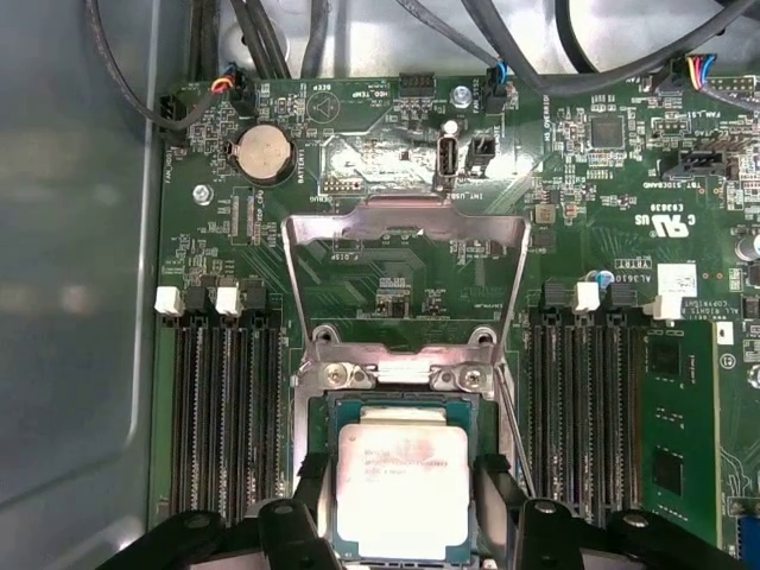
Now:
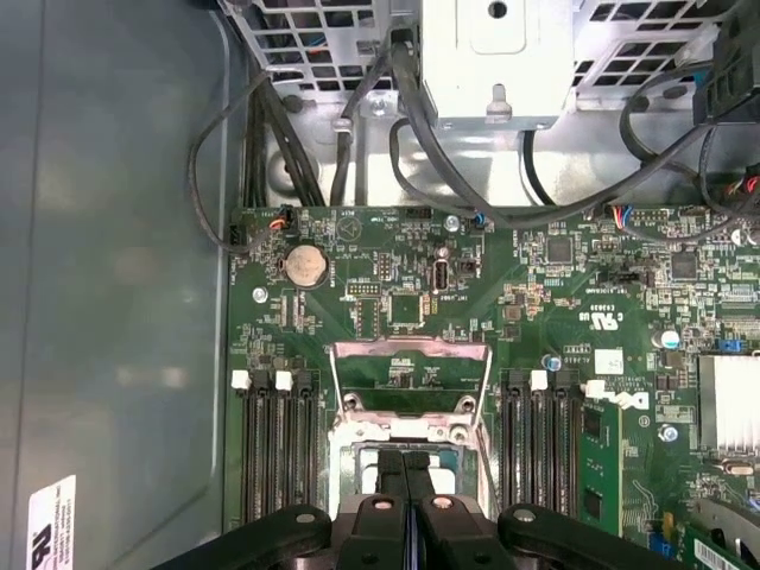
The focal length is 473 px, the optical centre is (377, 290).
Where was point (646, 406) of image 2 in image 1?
[730, 341]
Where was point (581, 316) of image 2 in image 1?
[637, 219]
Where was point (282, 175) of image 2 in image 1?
[238, 50]
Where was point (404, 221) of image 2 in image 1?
[397, 96]
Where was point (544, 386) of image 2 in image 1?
[595, 305]
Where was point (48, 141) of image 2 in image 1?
out of view
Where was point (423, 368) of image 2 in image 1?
[423, 291]
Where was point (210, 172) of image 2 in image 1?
[132, 19]
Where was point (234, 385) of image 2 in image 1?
[158, 307]
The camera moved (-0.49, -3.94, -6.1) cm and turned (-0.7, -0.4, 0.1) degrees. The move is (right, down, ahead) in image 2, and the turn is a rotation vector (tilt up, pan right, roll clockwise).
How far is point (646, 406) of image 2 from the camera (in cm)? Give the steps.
Same point in image 1: (730, 341)
Lens distortion: small
With the camera's turn undone = (730, 341) rotated by (0.7, 0.4, -0.1) degrees = (735, 335)
Shift in x = 735 - 646 = 89 px
Pixels from centre = 735 - 377 = 358 px
Depth = (focal length · move right - pixels from centre · move ahead) / shift = (473 · (-0.49) - 358 · (-6.1)) / 89 = (-231.77 - (-2183.8)) / 89 = 1952.03 / 89 = 21.9 cm
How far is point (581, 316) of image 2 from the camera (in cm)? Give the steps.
Same point in image 1: (637, 219)
Lens distortion: small
With the camera's turn undone = (637, 219) rotated by (0.7, 0.4, -0.1) degrees = (642, 212)
Shift in y = 212 - 316 = -104 px
Pixels from centre = 212 - 290 = -78 px
Depth = (focal length · move down - pixels from centre · move ahead) / shift = (473 · (-3.94) - (-78) · (-6.1)) / (-104) = (-1863.62 - 475.8) / (-104) = -2339.42 / (-104) = 22.5 cm
